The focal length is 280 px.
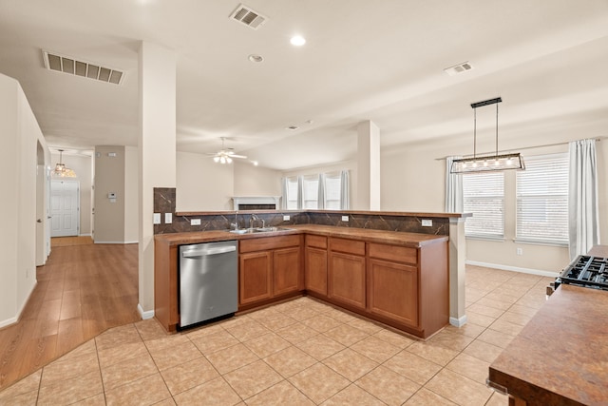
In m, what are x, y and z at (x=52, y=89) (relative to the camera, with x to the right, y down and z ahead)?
(-3.77, -1.70, 4.26)

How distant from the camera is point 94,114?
5.42 m

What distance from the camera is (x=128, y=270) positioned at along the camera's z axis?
17.0 feet

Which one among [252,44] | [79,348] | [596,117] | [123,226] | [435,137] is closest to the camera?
[79,348]

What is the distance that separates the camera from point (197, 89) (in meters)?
4.20

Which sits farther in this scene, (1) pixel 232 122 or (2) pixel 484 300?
(1) pixel 232 122

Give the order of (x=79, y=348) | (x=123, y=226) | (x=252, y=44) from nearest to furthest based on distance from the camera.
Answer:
1. (x=79, y=348)
2. (x=252, y=44)
3. (x=123, y=226)

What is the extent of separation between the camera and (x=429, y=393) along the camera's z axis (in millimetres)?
1939

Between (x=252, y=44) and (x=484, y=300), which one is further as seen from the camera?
(x=484, y=300)

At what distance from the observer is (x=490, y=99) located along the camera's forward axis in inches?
165

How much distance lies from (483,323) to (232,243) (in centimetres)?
284

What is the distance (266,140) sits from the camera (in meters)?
7.62

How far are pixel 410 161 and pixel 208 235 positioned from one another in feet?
18.2

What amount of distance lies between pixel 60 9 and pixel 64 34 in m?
0.46

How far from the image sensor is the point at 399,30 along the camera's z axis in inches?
107

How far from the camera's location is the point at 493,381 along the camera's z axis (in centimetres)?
66

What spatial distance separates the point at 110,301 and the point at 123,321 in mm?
805

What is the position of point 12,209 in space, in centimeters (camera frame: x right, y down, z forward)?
(-307, 7, 299)

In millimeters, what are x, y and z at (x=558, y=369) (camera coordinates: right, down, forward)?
(600, 392, 669)

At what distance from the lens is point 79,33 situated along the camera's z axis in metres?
2.82

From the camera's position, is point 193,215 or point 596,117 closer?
point 193,215

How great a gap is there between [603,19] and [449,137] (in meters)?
3.56

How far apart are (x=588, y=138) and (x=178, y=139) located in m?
8.34
